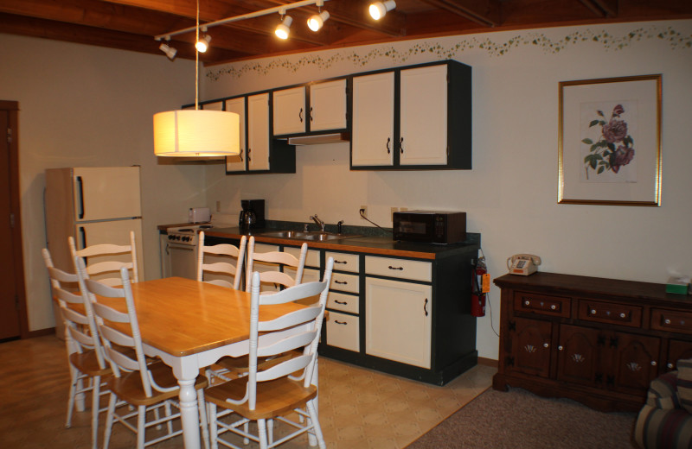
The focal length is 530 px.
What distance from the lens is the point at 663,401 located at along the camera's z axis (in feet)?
6.97

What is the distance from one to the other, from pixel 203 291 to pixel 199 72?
11.6 feet

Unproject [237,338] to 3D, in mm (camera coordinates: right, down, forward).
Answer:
(-456, 478, 2232)

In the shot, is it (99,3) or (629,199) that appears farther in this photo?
(99,3)

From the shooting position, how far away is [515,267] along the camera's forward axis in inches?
140

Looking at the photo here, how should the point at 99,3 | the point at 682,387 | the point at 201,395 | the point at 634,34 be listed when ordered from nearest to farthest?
the point at 682,387 < the point at 201,395 < the point at 634,34 < the point at 99,3

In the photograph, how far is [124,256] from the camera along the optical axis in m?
4.92

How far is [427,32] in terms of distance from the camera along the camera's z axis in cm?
407

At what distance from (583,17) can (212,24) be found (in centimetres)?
253

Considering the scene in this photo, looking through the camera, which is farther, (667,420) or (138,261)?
(138,261)

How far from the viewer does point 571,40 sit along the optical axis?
3480 millimetres

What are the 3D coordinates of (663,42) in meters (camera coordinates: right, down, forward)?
(1.91, -1.10, 3.20)

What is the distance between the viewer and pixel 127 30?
438 cm

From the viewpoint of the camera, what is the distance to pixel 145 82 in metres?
5.45

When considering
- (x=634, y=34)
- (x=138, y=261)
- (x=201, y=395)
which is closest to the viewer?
(x=201, y=395)

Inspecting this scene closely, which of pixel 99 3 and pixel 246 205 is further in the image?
pixel 246 205

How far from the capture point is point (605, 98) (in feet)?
11.1

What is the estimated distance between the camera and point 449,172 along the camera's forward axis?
13.3ft

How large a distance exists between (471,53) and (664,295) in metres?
2.08

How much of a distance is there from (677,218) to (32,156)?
16.6 feet

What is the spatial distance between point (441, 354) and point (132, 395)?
200cm

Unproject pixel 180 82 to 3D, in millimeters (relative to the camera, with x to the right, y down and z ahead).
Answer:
(-1790, -1537, 5742)

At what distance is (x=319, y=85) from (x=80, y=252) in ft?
7.26
